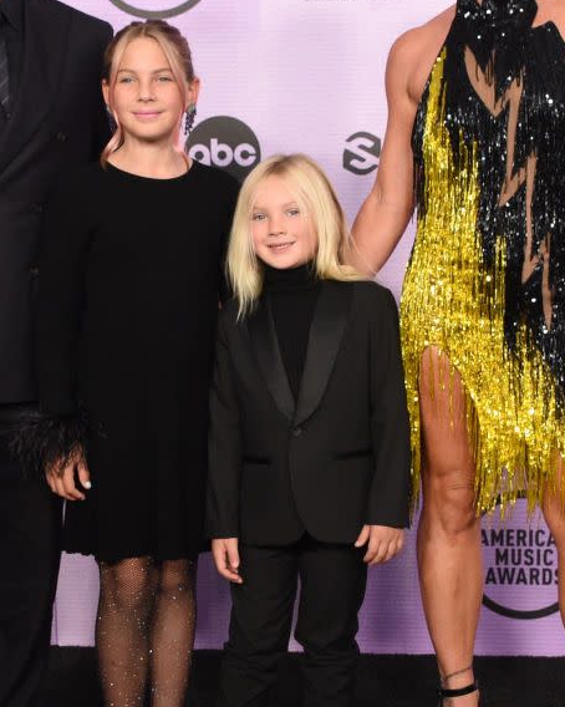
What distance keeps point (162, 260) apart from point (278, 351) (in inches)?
10.8

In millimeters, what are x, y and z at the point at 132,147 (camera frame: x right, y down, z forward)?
(-285, -391, 2429)

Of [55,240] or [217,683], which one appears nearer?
[55,240]

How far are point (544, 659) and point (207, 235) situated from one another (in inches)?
72.3

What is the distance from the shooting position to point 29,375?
8.41 feet

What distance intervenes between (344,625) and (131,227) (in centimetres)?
86

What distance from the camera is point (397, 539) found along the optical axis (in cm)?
241

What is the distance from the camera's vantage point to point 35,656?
8.80 feet

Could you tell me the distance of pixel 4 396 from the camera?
254cm

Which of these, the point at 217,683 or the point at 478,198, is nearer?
the point at 478,198

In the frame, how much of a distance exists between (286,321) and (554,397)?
0.51 metres

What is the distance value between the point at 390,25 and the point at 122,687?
6.52ft

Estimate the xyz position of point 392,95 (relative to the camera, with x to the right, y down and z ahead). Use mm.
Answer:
(218, -513, 2568)

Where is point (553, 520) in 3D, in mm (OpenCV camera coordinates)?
(513, 318, 2437)

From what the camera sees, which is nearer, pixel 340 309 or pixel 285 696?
pixel 340 309

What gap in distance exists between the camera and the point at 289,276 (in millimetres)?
2404

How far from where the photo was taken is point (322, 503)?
2.37 meters

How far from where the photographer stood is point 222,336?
94.9 inches

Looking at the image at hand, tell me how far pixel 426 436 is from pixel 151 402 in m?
0.54

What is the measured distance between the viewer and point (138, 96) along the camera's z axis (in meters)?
2.37

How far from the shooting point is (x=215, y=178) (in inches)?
97.1
